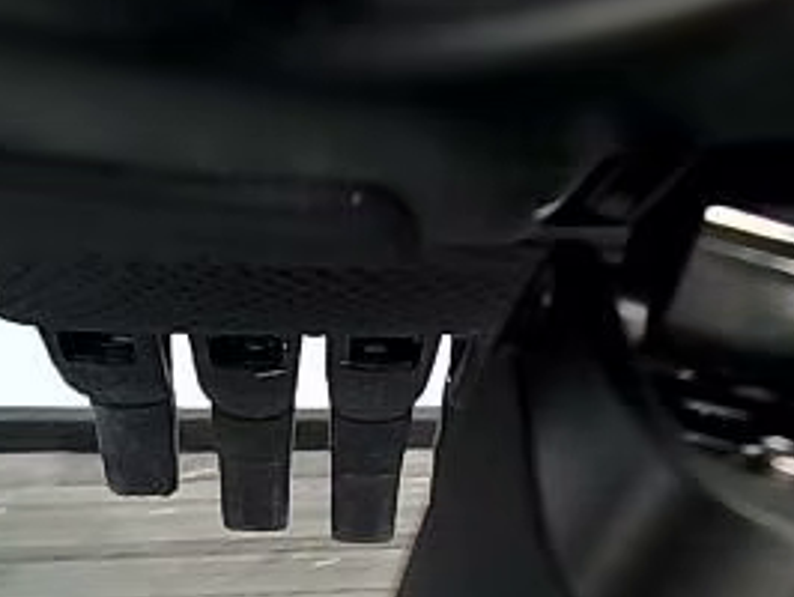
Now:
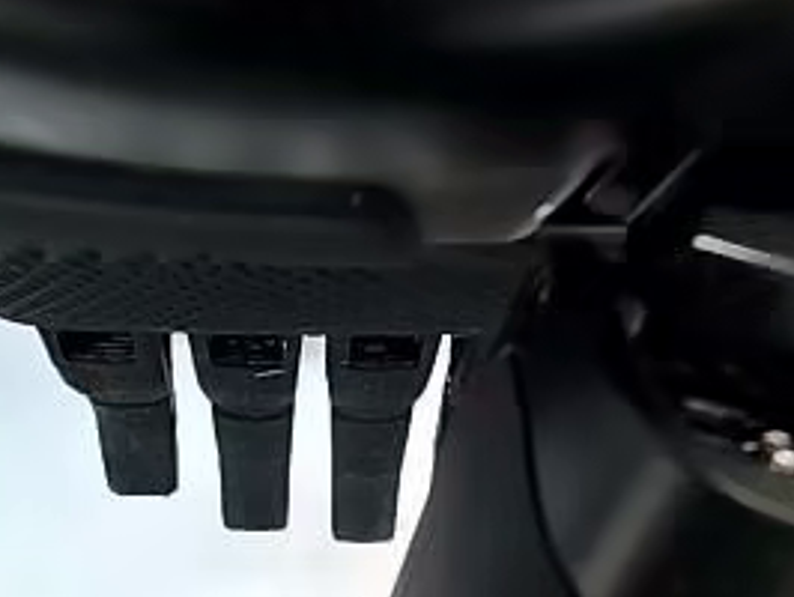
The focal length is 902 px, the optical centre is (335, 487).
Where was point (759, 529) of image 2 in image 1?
on the gripper
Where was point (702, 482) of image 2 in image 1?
on the gripper
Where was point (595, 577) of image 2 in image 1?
on the gripper
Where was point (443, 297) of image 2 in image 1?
on the gripper
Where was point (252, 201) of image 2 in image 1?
on the gripper
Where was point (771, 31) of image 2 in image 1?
on the gripper
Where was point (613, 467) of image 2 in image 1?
on the gripper
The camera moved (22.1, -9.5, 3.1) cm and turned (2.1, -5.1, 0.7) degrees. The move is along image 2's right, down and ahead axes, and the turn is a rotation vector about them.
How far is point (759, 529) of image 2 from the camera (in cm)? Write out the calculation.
Same point in image 1: it moves with the camera, so can't triangulate
Depth ≈ 5.2 cm
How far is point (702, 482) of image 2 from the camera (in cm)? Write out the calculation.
Same point in image 1: it moves with the camera, so can't triangulate
Depth ≈ 5.1 cm
